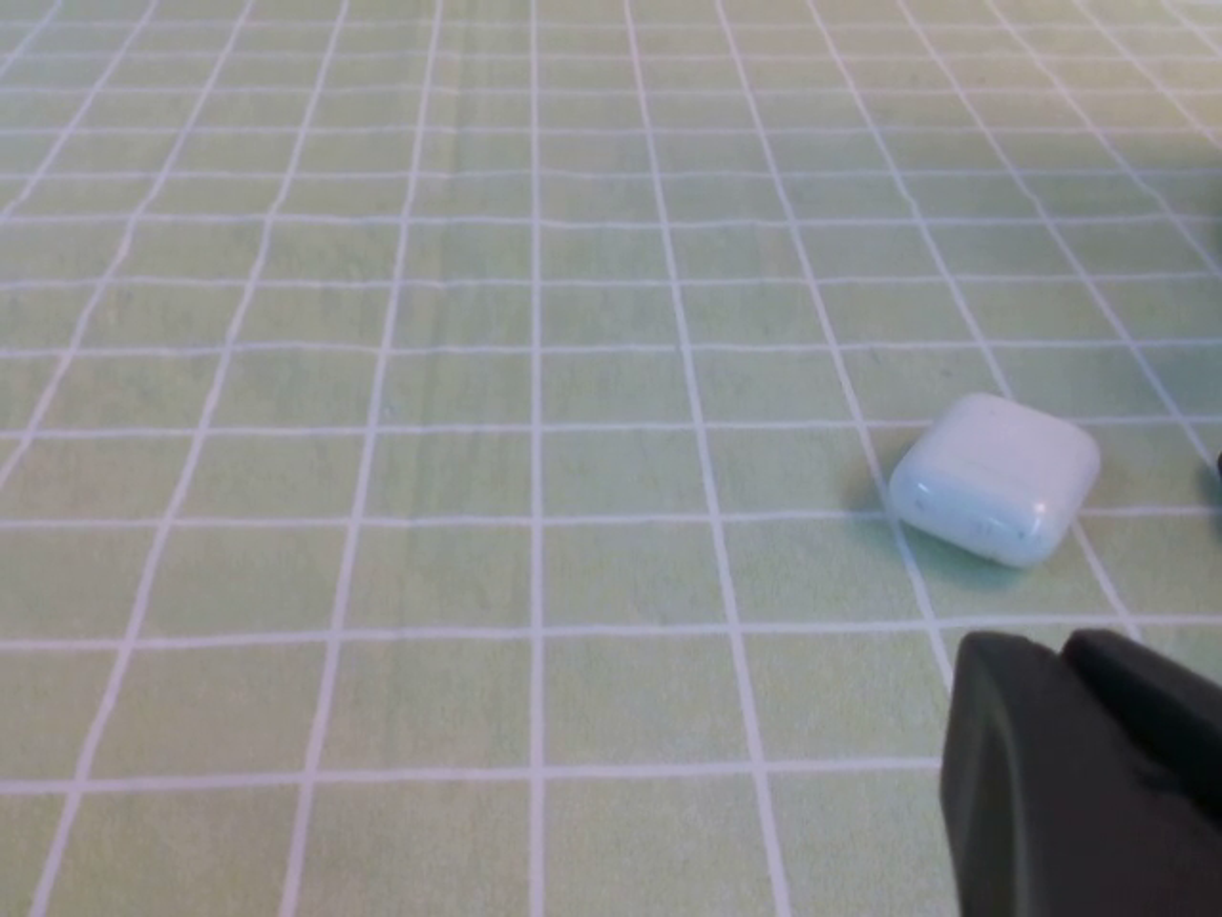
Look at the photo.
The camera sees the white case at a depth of 29.2 cm.
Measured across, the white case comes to 4.3 cm.
